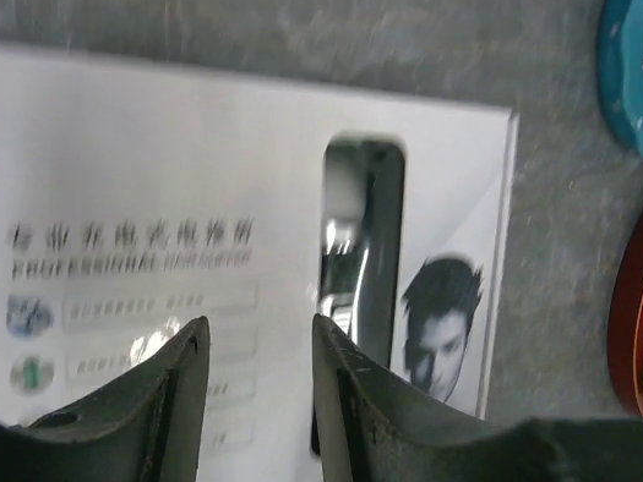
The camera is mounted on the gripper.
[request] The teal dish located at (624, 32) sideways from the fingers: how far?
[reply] Probably 26.5 cm to the right.
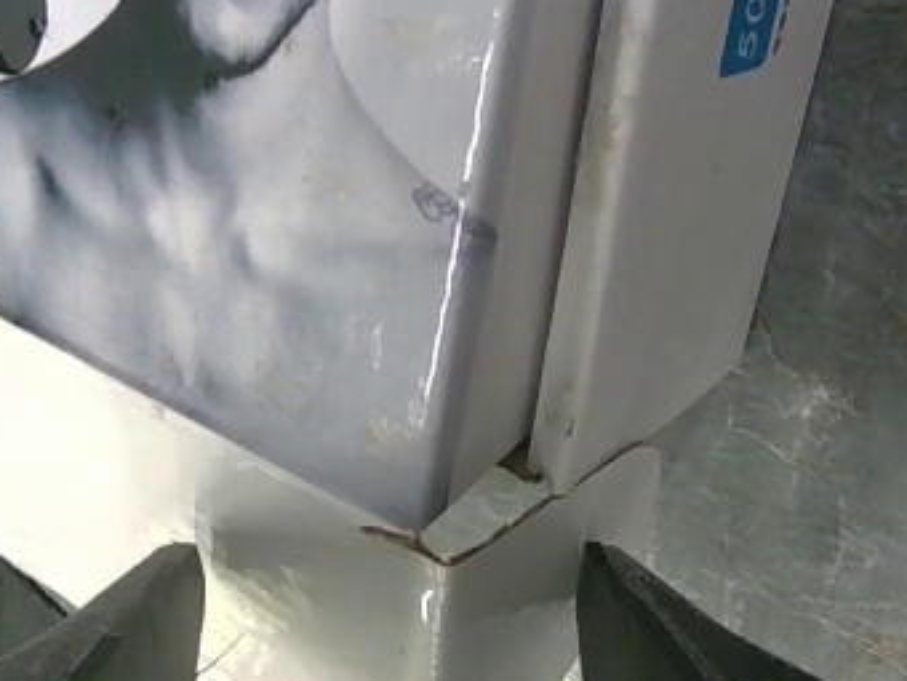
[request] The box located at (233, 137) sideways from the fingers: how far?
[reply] Probably 1.7 cm to the left.
